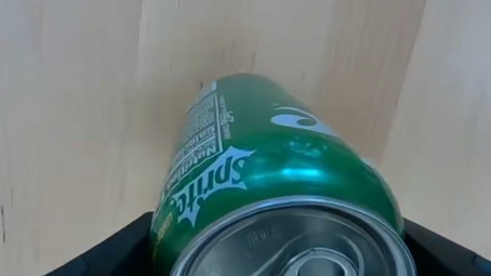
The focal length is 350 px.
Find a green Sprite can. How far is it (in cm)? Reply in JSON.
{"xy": [275, 194], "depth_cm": 6.7}
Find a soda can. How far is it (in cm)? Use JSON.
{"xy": [158, 251], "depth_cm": 7.8}
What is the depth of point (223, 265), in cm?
7.1
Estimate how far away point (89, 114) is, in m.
0.182
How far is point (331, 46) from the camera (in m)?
0.180
